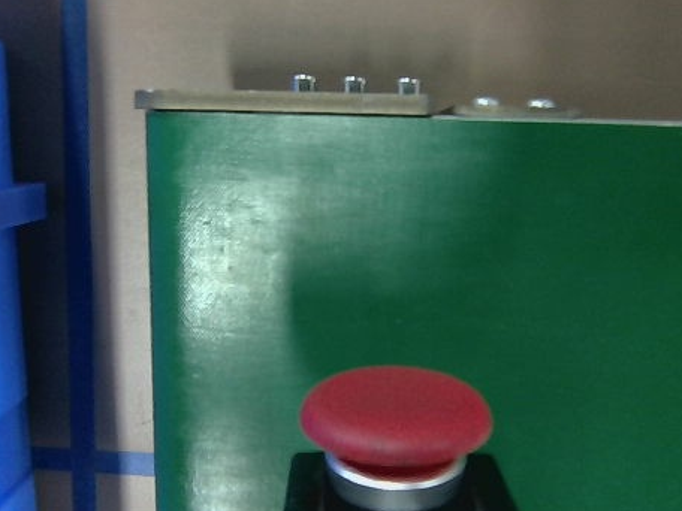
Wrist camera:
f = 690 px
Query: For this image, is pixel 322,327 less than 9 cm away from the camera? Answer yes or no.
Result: No
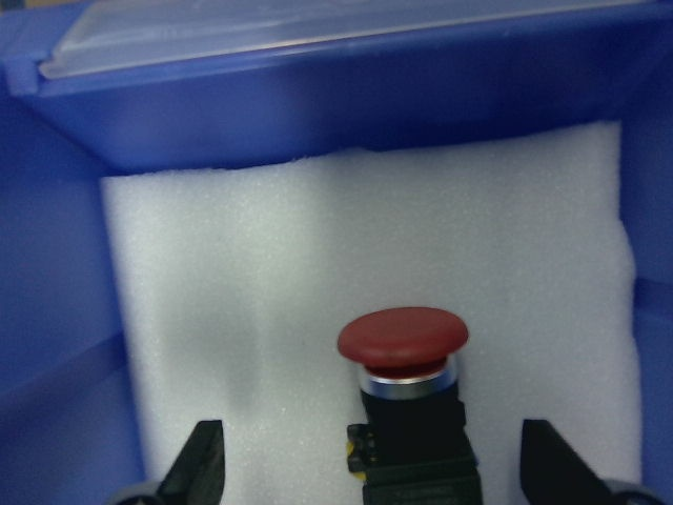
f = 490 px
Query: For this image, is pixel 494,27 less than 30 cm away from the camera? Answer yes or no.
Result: Yes
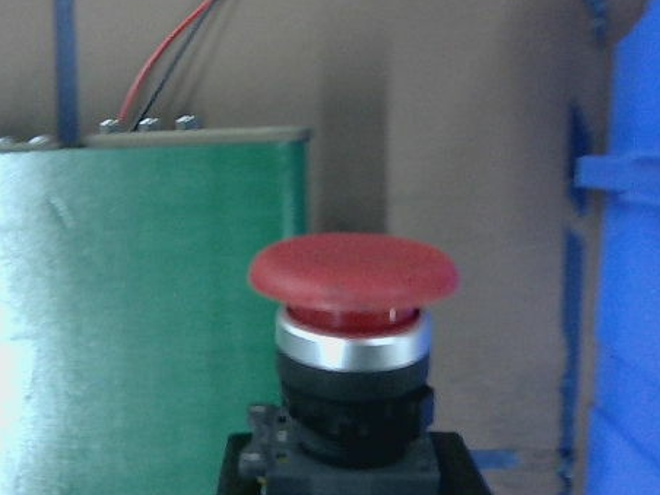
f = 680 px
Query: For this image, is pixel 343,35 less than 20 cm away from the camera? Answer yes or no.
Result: No
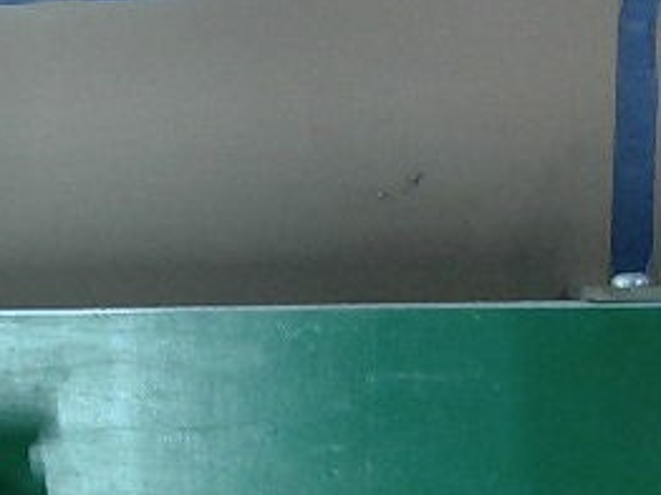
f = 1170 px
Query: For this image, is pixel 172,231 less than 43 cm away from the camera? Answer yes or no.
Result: Yes
